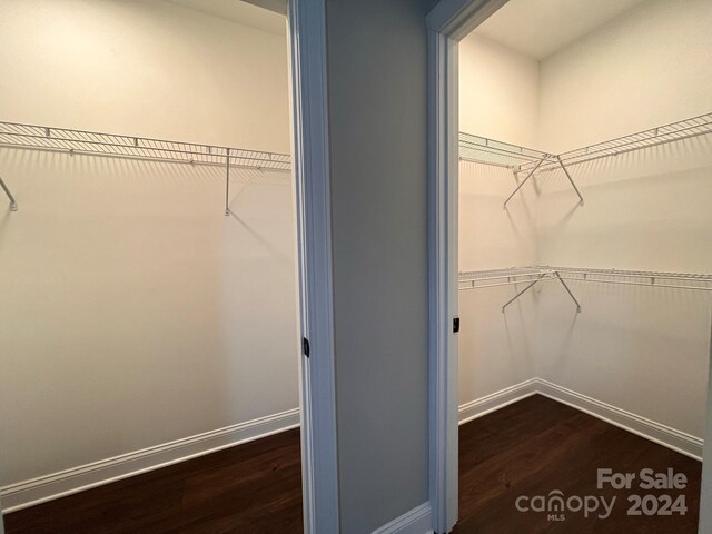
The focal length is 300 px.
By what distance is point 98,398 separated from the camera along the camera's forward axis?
63.1 inches

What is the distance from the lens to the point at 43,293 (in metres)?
1.48

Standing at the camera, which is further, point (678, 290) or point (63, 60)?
point (678, 290)

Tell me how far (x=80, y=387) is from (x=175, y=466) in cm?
69

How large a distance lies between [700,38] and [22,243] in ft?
11.8

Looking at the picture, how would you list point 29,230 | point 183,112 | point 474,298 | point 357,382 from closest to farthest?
point 357,382
point 29,230
point 183,112
point 474,298

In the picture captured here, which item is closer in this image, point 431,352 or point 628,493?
point 431,352

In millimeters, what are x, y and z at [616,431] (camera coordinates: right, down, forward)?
(1732, 1089, 1977)

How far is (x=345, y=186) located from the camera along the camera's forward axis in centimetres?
104

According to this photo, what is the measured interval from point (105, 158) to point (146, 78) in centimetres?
50

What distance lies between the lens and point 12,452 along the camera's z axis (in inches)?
56.8

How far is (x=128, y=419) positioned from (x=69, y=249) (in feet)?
3.18

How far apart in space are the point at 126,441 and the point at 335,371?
1475 millimetres

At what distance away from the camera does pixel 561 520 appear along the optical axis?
1.38 m

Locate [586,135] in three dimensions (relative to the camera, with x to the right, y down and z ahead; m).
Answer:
(1.61, -0.92, 2.08)

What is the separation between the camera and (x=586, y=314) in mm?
2176

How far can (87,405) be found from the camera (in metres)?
1.58

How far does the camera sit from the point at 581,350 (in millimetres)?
2219

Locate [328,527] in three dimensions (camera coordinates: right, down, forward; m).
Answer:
(-0.10, 0.96, 1.09)

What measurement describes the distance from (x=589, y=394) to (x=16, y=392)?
11.4 ft

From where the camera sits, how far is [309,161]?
3.23ft

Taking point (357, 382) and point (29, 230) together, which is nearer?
point (357, 382)

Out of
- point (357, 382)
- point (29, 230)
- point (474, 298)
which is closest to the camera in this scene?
point (357, 382)
